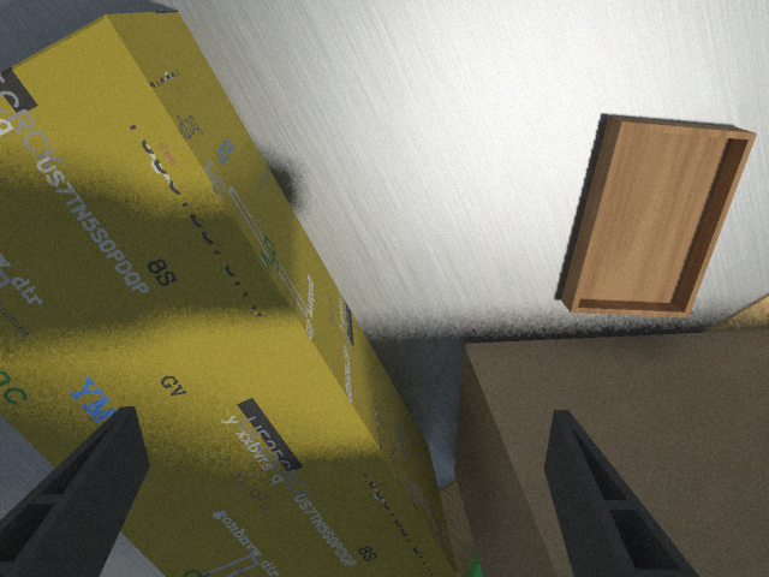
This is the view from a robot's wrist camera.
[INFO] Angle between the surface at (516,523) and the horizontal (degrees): 90°
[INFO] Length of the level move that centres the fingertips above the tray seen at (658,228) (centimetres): 13.5 centimeters
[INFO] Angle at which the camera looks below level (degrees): 63°
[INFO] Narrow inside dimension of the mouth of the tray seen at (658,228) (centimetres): 5.1 centimeters
